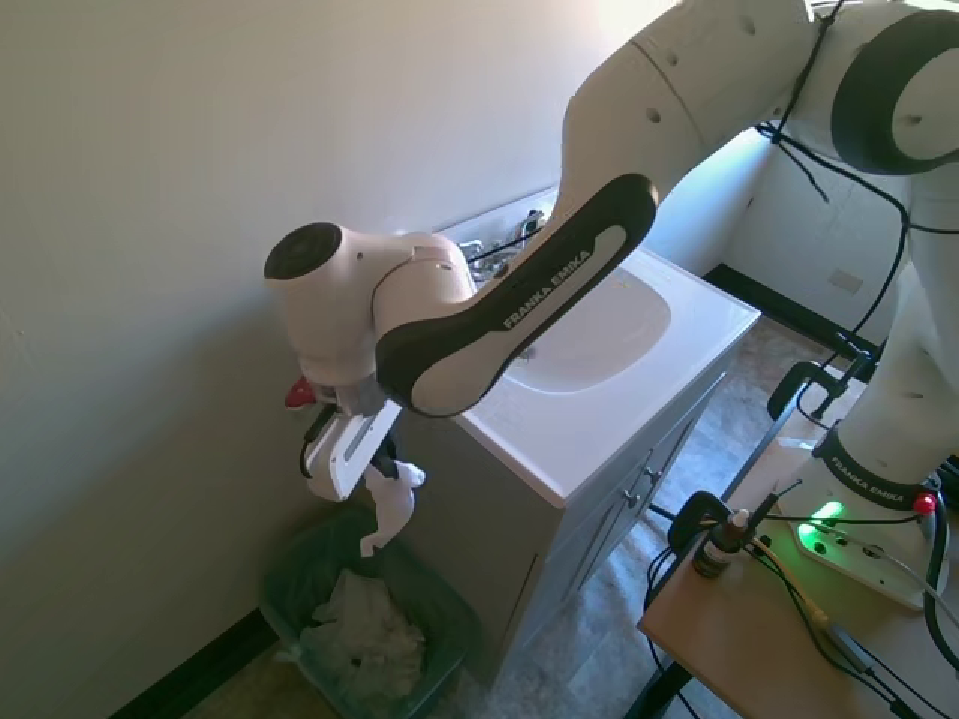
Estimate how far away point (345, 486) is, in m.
0.609
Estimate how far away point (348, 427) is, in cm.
59.0
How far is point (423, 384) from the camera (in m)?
0.456
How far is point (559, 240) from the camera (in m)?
0.428
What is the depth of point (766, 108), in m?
0.443
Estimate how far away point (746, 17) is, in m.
0.403
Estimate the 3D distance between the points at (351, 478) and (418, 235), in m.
0.259
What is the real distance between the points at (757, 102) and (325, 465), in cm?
47.2
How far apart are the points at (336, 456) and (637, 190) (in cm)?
36.5
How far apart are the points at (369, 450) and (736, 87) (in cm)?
46.9
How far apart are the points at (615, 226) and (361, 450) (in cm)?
35.0
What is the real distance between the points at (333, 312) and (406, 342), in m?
0.085
